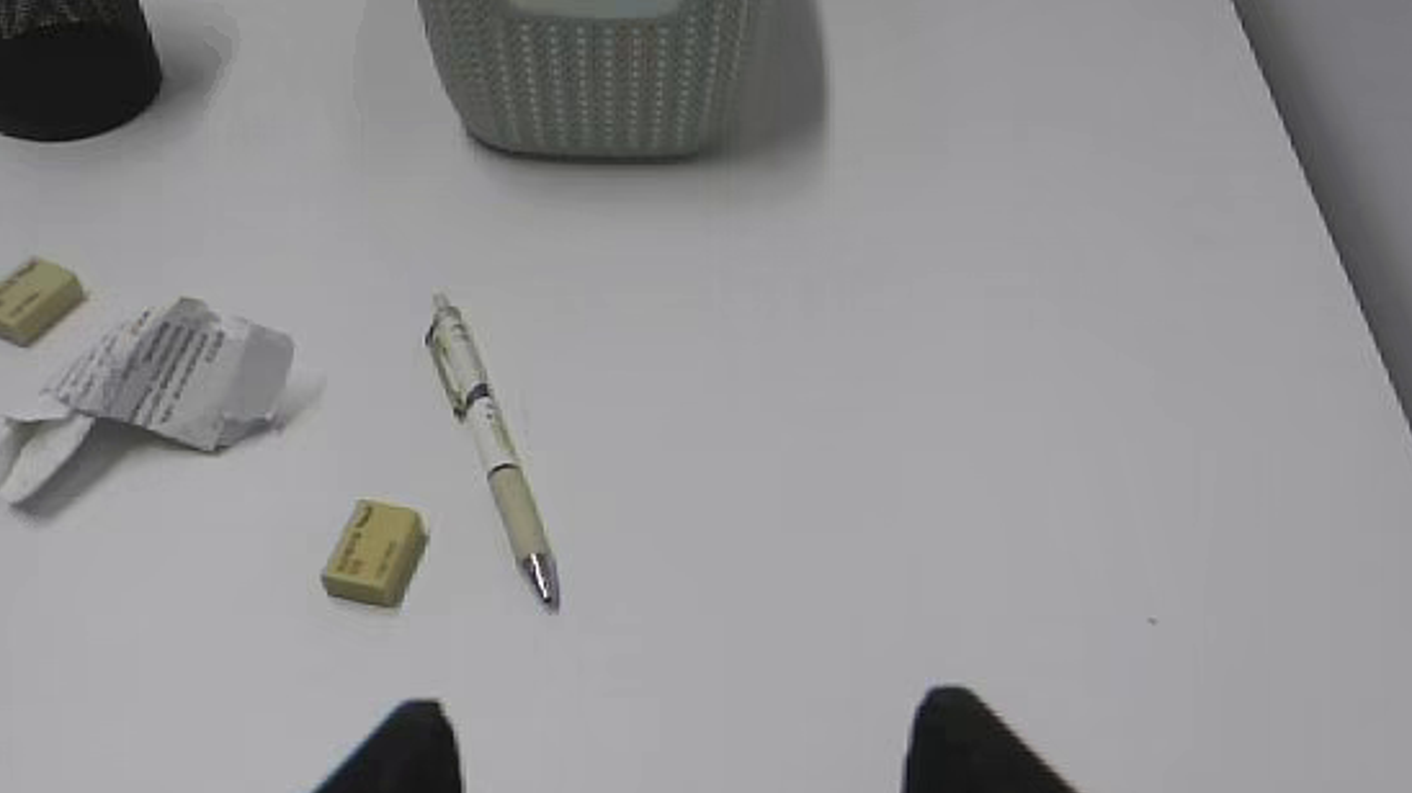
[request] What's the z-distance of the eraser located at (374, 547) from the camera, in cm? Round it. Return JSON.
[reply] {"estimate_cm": 40}
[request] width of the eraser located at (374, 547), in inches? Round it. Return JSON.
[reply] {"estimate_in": 1}
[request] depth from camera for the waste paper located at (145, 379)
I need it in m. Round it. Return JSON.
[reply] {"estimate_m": 0.42}
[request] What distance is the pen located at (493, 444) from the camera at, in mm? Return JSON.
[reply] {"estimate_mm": 432}
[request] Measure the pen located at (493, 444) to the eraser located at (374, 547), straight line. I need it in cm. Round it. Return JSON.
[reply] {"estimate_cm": 6}
